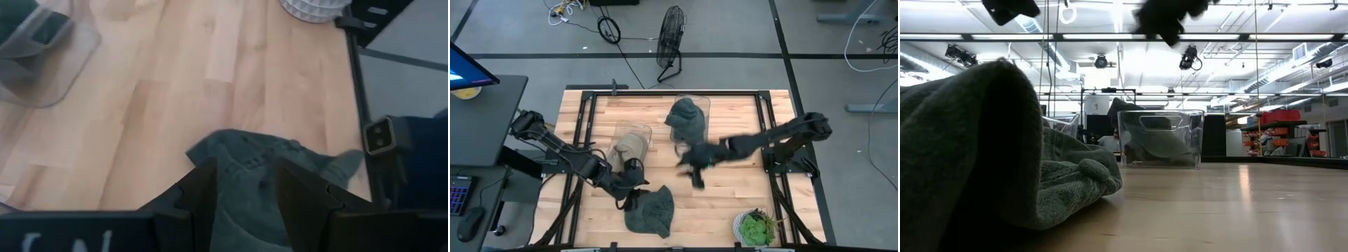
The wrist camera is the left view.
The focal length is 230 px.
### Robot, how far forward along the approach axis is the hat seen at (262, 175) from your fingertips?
roughly 12.0 cm

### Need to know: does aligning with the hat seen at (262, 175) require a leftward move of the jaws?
no

